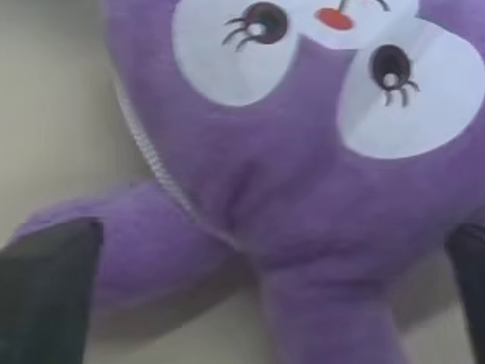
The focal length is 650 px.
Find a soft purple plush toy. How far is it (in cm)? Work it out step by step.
Location: (344, 91)
Edge pixels: (106, 9), (452, 227)
Size in the image = √((452 − 106)² + (227 − 9)²) = 409 px
Actual size ≈ 7.2 cm
Depth = focal length × actual size ÷ size in the image = 650 × 7.2 ÷ 409 = 11.4 cm
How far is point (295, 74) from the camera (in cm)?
10.8
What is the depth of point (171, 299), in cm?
13.3
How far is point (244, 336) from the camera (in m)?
0.132
